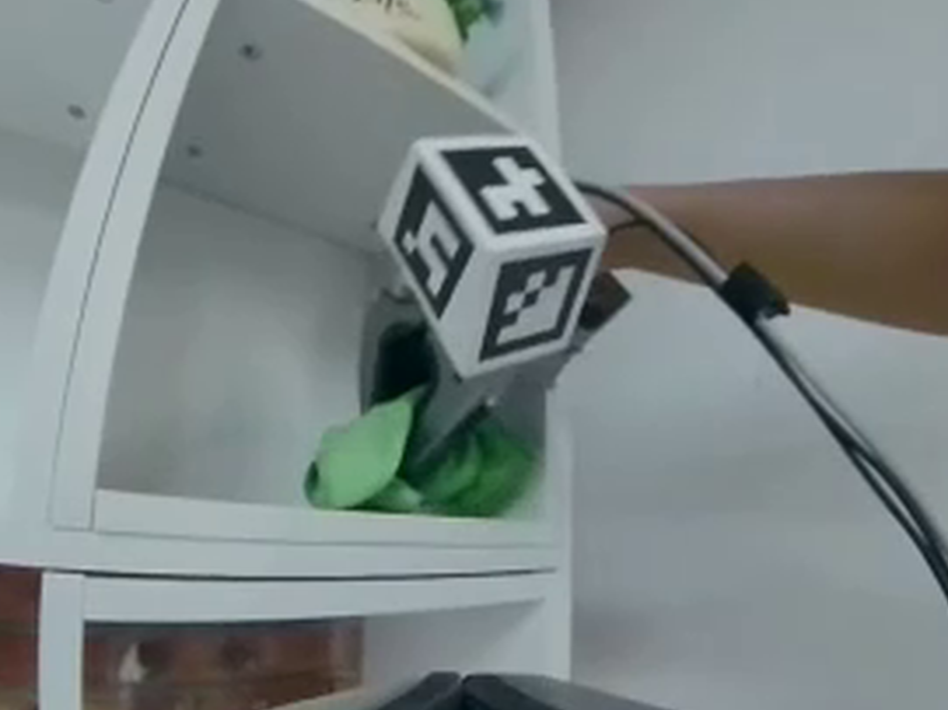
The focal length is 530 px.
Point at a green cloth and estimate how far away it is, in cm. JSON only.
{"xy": [484, 473], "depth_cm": 33.0}
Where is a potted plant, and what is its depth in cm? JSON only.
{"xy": [421, 5], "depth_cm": 32.1}
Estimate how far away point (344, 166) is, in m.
0.42
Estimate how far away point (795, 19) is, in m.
0.56
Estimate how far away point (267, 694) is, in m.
0.49
